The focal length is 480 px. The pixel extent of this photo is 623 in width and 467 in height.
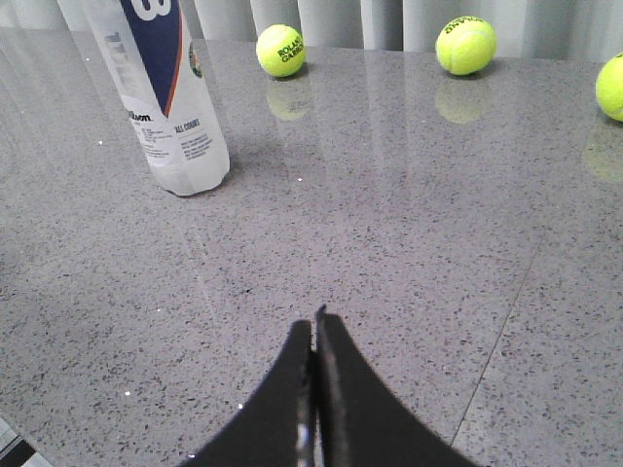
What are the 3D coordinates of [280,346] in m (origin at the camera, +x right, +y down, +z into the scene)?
(-0.017, 0.077, 0.298)

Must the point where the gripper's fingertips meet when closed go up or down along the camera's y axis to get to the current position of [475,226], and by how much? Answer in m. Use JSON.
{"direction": "up", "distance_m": 0.029}

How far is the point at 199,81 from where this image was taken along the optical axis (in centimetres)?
40.3

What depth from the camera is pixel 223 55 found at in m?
0.796

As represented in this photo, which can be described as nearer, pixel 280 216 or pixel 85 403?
pixel 85 403

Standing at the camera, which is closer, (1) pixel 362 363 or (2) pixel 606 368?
(1) pixel 362 363

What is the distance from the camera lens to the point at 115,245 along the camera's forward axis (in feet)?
1.341

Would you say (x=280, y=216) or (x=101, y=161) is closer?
(x=280, y=216)

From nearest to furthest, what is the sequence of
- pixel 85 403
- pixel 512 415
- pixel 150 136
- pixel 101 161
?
1. pixel 512 415
2. pixel 85 403
3. pixel 150 136
4. pixel 101 161

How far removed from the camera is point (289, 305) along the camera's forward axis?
0.325 metres

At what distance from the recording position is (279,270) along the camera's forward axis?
1.163ft

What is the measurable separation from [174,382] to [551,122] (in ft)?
1.363

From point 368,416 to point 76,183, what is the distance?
50.5 cm

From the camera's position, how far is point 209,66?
2.492 feet

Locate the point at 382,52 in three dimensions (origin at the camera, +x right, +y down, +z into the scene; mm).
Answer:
(108, -249, 704)

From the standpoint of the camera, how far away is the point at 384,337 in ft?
0.960

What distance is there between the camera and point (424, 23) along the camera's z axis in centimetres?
66.4

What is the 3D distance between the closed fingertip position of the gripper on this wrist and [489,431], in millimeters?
166

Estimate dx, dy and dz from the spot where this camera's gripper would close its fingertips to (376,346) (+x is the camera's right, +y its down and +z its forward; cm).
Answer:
(3.8, 4.3, 17.2)

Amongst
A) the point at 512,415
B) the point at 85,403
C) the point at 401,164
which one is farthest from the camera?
the point at 401,164

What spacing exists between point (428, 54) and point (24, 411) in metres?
0.612

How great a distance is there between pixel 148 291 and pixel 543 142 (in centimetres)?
36.9

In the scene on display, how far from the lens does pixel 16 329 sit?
34.4cm

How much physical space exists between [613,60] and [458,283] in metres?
0.286

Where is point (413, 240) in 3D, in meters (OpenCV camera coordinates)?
(0.079, 0.014, 0.360)

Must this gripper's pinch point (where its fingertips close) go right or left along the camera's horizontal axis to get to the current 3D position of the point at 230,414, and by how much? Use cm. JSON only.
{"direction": "left", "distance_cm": 4.6}

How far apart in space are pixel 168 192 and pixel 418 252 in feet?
0.826
